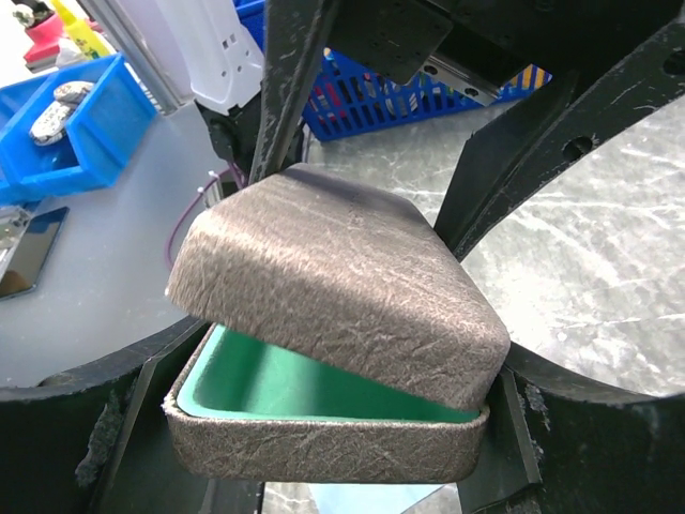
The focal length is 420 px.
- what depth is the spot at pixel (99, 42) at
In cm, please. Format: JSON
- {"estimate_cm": 78.0}
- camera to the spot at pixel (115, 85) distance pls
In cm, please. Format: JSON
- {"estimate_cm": 69.5}
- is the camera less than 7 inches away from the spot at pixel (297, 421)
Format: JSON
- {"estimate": true}
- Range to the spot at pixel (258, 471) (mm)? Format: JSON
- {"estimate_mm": 83}
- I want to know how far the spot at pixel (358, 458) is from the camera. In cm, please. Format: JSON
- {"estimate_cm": 8.2}
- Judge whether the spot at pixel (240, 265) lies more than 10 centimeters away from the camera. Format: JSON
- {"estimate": false}
